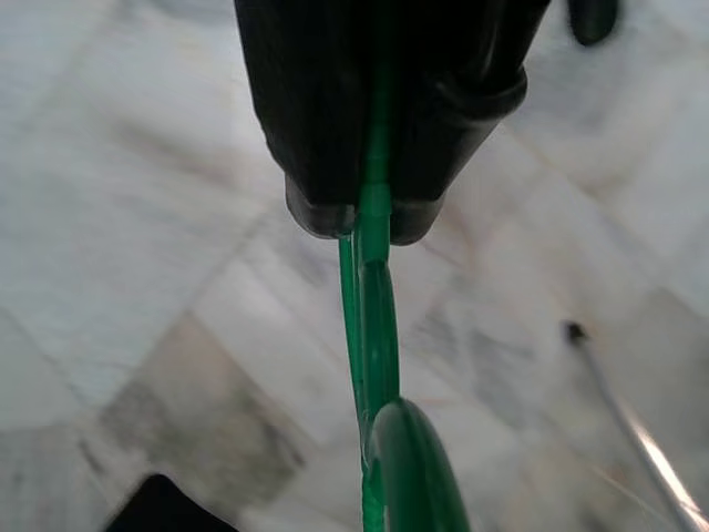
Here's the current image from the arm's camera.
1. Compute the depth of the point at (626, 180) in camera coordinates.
653 mm
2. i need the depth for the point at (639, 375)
745 mm
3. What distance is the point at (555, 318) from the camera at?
694 mm
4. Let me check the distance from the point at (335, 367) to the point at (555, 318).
354 mm
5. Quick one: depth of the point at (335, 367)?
694 mm
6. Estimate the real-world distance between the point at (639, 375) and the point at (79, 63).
994 mm
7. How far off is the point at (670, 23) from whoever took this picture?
614 mm
